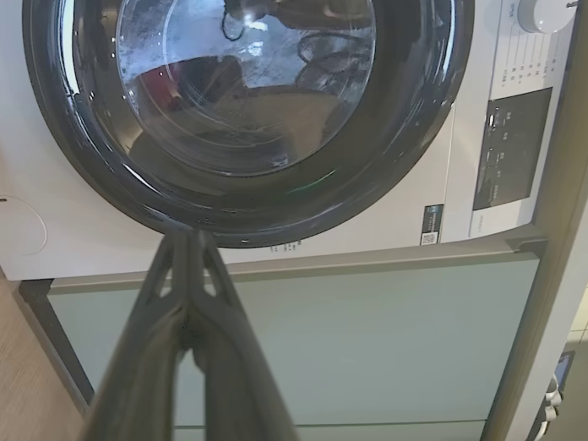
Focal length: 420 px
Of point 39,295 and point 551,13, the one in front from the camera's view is point 551,13.
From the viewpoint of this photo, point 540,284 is 0.730m away.
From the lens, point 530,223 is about 0.678m away.
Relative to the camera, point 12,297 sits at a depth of 0.682m.
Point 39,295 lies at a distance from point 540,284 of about 0.820m.
